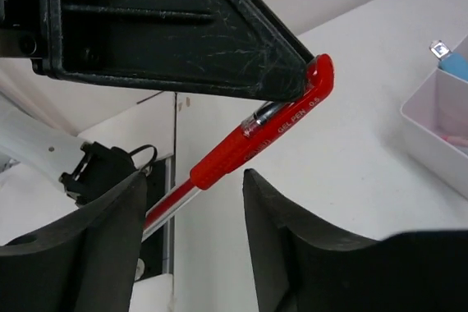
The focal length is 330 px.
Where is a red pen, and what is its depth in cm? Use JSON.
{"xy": [275, 117], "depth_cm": 10.9}
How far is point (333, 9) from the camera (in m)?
0.59
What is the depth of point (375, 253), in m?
0.04
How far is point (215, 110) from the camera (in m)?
0.58
